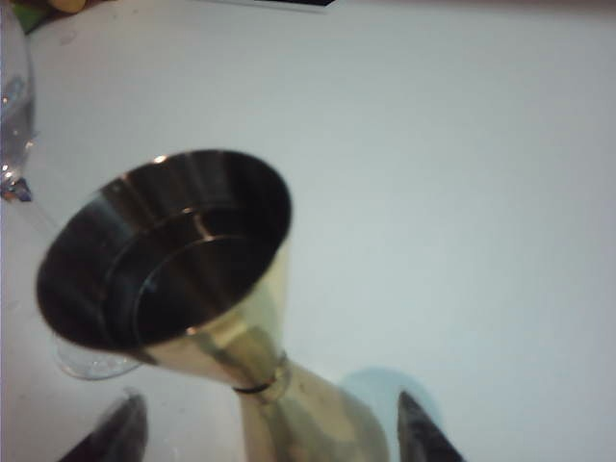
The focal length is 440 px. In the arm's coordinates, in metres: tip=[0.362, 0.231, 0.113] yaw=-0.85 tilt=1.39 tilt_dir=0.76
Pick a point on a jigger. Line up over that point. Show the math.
Jigger: at (166, 273)
Going straight down, the gripper lands at: (272, 399)
Offset right in the image ≈ -0.017 m
Offset up in the image ≈ 0.014 m
Image right, in the arm's axes = (cos(yaw), sin(yaw)) = (cos(-0.85), sin(-0.85)) = (0.660, -0.751)
Image up, in the arm's axes = (-sin(yaw), cos(yaw)) = (0.751, 0.660)
Move = offset right × image right + offset up × image up = -0.017 × (0.660, -0.751) + 0.014 × (0.751, 0.660) = (-0.001, 0.022) m
Target = tip + move = (0.362, 0.231) + (-0.001, 0.022) = (0.361, 0.253) m
Distance to move = √((-0.001)² + 0.022²) = 0.022 m
Lined up before the move (within 0.02 m)? 0.022 ≥ 0.02, so no
